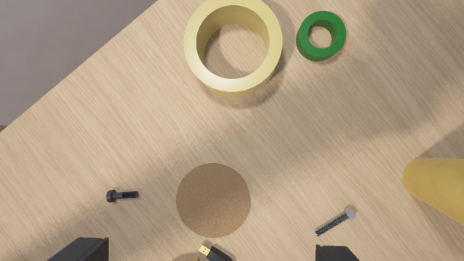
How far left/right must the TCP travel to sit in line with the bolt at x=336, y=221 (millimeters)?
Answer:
Right 129mm
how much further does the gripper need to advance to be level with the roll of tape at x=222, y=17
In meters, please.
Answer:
Roughly 0.168m
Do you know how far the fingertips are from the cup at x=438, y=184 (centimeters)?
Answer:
Roughly 22.8cm
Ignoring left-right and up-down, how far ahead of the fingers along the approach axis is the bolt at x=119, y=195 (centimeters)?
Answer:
Roughly 18.3cm
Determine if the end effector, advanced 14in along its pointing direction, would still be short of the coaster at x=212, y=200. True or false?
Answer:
False
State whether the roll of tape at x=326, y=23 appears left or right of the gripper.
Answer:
Right
